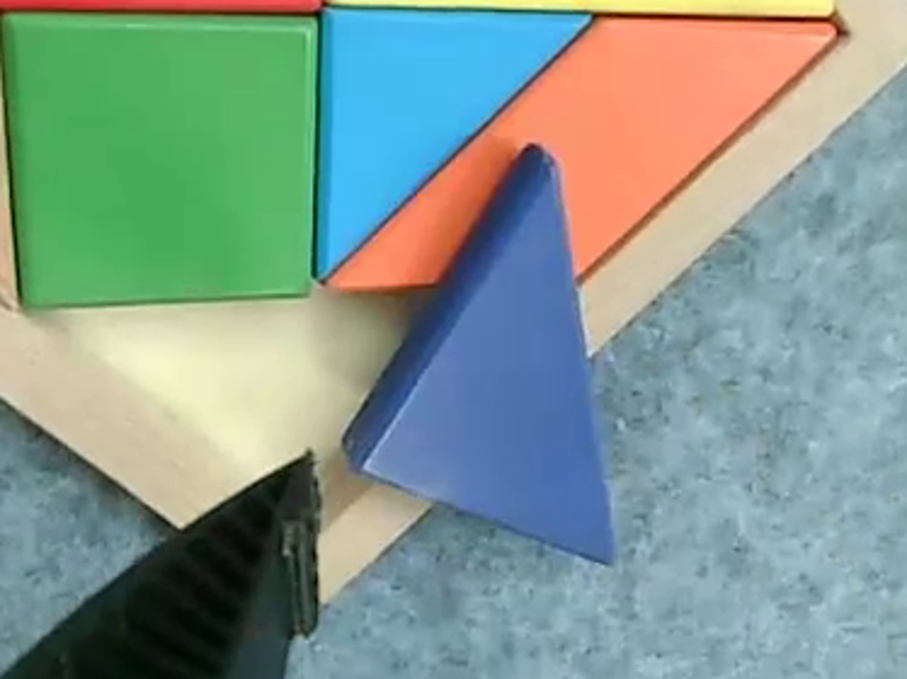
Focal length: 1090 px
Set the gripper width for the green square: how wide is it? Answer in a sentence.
The width of the green square is 3.5 centimeters.
